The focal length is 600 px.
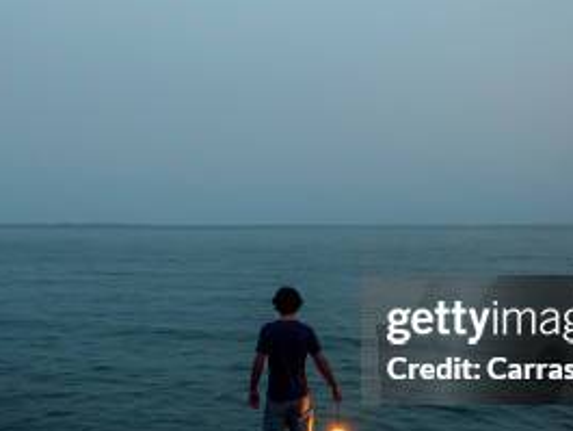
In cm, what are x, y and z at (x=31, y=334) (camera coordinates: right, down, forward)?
(-1460, 681, 3333)

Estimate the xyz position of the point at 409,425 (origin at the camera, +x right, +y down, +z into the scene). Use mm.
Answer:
(3727, 6518, 19224)

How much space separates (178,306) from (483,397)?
1068 inches

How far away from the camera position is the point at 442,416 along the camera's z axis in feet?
66.6

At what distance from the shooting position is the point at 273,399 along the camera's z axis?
758 centimetres

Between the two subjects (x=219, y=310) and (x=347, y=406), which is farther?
(x=219, y=310)

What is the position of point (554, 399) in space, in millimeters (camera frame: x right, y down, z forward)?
(9552, 6640, 22741)

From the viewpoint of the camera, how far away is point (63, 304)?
4640cm

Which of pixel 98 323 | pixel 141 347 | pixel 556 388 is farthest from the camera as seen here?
pixel 98 323

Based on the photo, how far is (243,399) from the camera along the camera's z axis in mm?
21742

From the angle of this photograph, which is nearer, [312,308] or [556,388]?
[556,388]

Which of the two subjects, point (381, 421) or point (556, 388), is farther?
point (556, 388)

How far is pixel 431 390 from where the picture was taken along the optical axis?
77.4ft

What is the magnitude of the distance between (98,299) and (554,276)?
4679 centimetres

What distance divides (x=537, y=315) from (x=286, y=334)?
3600 centimetres

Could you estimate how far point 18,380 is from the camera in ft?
76.7

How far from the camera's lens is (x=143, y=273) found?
74201 mm

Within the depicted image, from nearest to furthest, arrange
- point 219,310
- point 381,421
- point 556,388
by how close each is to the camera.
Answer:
point 381,421 → point 556,388 → point 219,310

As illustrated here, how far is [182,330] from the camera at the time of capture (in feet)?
114

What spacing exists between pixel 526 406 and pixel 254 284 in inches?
1682

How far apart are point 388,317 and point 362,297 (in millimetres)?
10864

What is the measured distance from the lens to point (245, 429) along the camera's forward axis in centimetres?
1831

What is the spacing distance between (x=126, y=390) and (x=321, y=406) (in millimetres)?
7098
